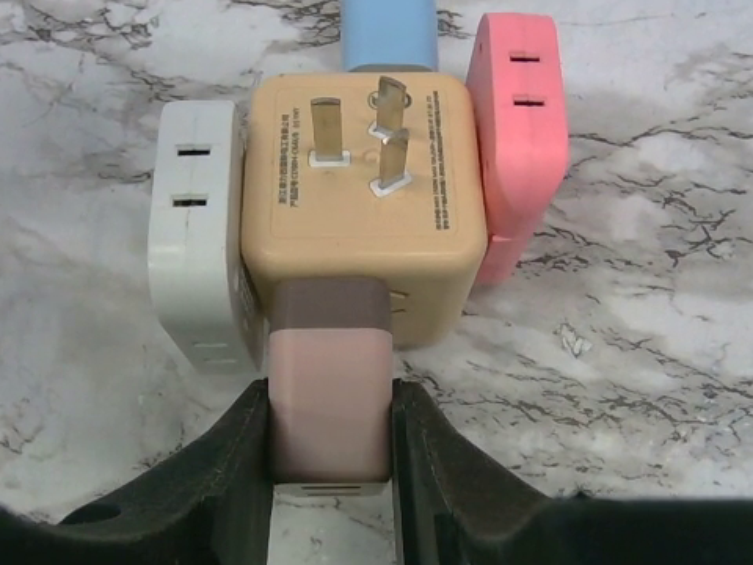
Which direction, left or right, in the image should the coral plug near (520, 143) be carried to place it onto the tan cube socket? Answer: Left.
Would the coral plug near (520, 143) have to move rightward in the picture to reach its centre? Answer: No.
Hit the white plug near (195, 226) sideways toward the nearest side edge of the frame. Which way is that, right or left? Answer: Left.
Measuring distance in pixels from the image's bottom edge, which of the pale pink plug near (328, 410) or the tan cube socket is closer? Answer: The pale pink plug.
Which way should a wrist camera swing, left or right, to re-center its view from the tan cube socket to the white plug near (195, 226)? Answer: Left.
